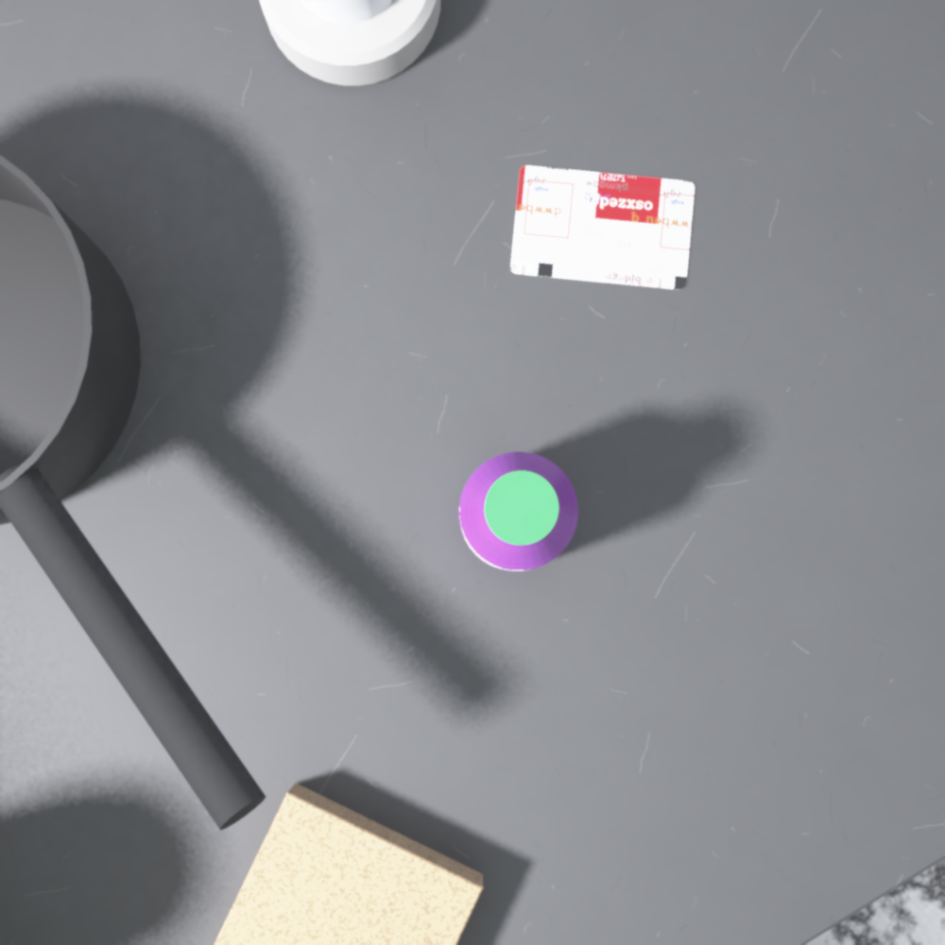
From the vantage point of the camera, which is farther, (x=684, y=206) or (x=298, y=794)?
(x=684, y=206)

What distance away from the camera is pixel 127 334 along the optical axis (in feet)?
2.081

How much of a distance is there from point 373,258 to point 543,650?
0.682 ft

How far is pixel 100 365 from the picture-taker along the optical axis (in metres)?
0.588

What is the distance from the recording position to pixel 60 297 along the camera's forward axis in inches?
25.98

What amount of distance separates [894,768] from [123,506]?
391 millimetres

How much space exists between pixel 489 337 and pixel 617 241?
3.10 inches

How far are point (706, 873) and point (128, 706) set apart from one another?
0.941 ft

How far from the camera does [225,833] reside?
0.646 metres

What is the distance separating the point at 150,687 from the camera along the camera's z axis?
1.763 ft

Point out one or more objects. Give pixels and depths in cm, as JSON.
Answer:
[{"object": "bottle", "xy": [518, 511], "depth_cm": 55.3}]

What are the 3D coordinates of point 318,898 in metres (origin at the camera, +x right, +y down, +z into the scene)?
(-0.070, 0.193, 0.616)

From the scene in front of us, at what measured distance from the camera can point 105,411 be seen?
0.615 m

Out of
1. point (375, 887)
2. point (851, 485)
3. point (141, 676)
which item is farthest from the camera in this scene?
point (851, 485)

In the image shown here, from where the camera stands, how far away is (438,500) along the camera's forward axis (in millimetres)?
657

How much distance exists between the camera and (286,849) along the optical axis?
617mm

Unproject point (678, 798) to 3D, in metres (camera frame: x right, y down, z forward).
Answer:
(0.098, 0.155, 0.647)

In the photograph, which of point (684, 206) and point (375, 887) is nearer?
point (375, 887)
